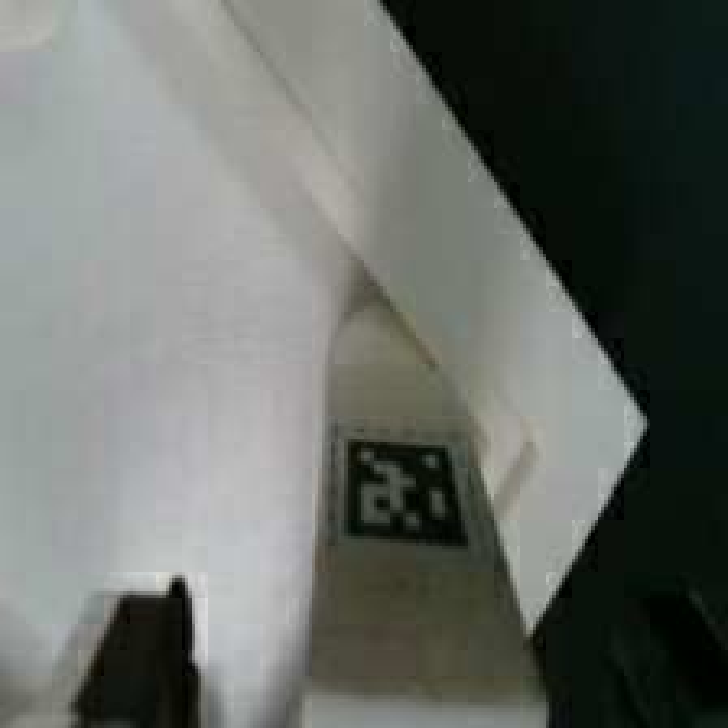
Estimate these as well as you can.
measured depth of the leg @ (404, 489): 9.1 centimetres
range the leg @ (404, 489) to the point at (34, 632): 13.6 centimetres
sensor-to-point at (11, 326) distance: 14.2 centimetres
the point at (277, 190) depth value: 14.0 centimetres
depth reading for the point at (177, 50): 13.1 centimetres
